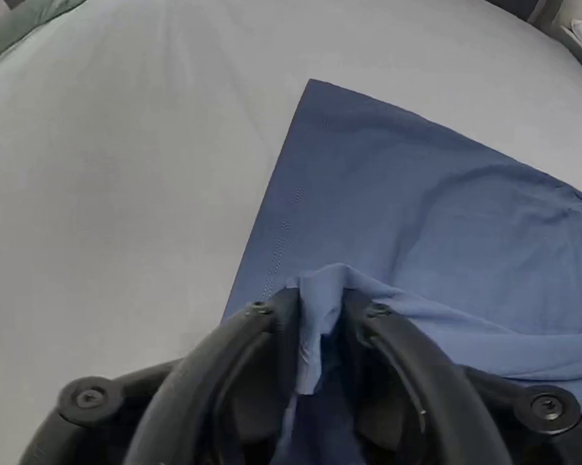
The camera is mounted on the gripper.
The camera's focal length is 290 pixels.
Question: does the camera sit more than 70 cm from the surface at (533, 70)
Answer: No

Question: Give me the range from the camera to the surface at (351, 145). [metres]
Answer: Roughly 0.190 m

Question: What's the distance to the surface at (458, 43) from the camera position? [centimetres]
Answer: Roughly 33.9 cm

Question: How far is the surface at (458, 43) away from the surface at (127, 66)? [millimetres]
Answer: Roughly 479 mm

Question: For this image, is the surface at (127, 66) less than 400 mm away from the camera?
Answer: Yes

